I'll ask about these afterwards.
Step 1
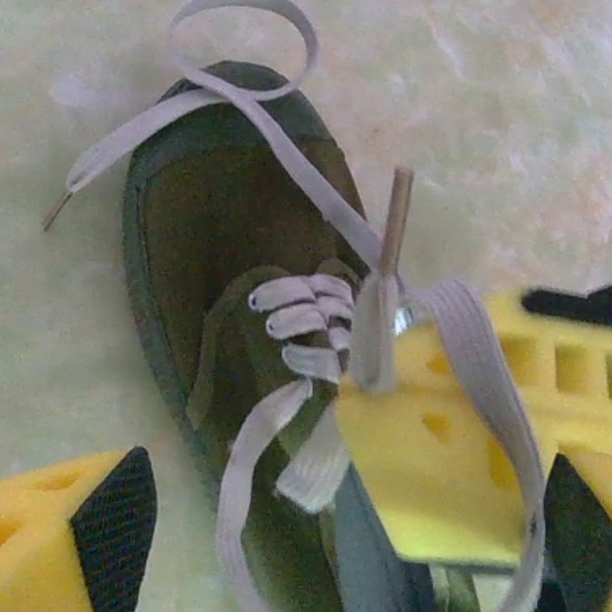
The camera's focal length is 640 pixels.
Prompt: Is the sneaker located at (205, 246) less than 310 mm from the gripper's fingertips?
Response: yep

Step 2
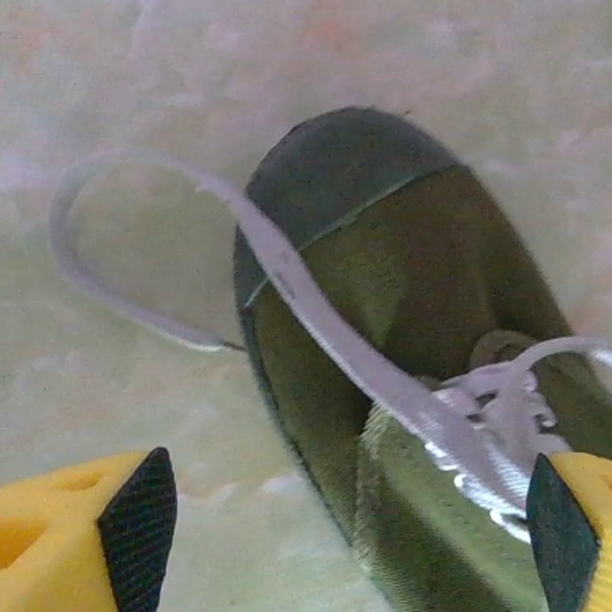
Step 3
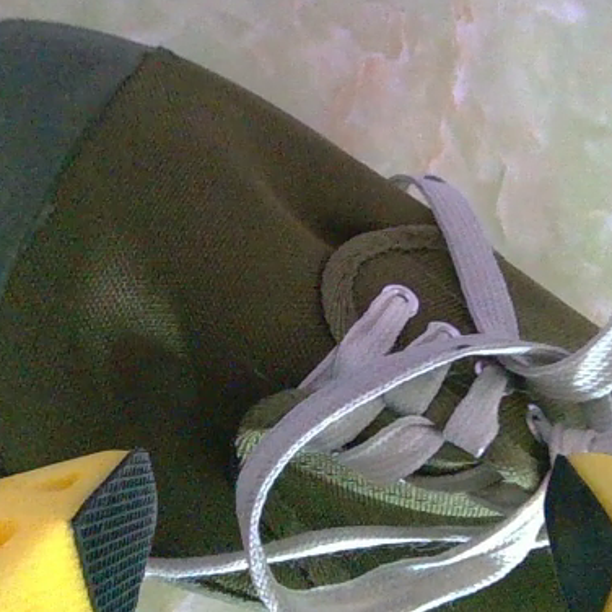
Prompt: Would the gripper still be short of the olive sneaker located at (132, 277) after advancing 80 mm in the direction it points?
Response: nope

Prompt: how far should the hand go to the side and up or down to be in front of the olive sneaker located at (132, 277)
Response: 42 mm left; 7 mm up

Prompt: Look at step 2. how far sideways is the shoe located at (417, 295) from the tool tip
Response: 20 mm right

